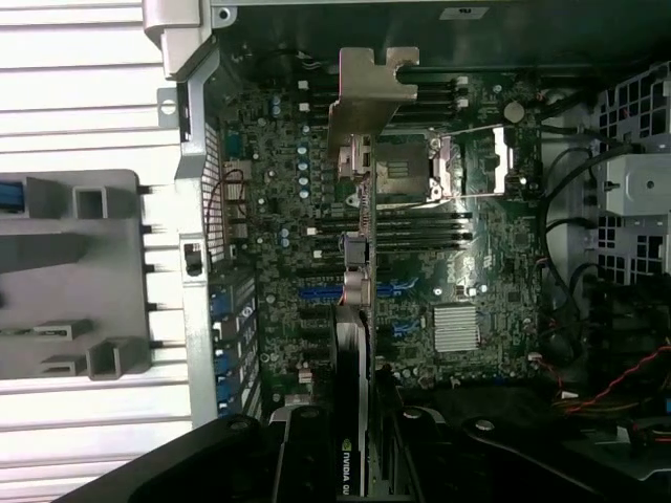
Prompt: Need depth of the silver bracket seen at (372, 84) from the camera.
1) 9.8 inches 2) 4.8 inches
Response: 2)

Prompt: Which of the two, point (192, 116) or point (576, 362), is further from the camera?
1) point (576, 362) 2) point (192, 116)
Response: 1)

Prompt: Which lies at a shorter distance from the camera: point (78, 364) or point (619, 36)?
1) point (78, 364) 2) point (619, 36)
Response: 2)

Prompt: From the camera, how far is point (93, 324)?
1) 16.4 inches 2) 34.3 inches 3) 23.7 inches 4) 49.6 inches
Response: 1)

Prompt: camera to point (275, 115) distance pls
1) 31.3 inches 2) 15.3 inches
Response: 2)

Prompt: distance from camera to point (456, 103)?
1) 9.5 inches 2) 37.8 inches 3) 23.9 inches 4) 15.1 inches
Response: 4)

